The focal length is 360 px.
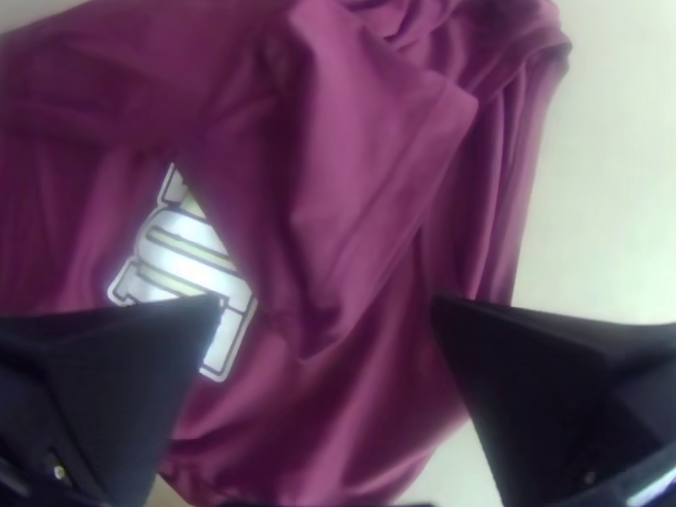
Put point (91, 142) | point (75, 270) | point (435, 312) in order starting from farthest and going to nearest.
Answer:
point (91, 142), point (75, 270), point (435, 312)

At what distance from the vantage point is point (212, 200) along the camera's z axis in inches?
6.99

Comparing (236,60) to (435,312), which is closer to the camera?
(435,312)

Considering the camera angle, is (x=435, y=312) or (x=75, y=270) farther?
(x=75, y=270)

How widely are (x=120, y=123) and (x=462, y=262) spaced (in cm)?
23.0

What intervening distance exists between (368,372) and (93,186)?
204 mm

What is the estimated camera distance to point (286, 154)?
16.5 cm

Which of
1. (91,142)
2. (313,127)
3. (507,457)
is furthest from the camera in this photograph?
(91,142)

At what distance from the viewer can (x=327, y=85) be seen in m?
0.151

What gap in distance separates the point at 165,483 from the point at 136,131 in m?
0.237

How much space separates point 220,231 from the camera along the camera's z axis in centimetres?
17.8

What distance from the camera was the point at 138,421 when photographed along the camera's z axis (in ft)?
0.215

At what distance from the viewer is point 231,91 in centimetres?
17.9

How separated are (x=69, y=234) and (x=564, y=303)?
0.312 m

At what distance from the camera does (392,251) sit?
0.173 metres

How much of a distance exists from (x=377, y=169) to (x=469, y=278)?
0.070 metres

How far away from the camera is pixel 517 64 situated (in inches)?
6.32

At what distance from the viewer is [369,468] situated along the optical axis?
0.504 ft

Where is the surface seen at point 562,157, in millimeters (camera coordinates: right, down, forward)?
(131, -52, 171)

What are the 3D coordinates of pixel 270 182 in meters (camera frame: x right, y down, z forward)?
(-0.034, -0.035, 0.172)

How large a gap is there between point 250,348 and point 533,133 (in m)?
0.194

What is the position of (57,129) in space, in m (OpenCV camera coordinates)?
(-0.232, -0.095, 0.210)

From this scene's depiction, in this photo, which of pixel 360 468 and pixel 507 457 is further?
pixel 360 468
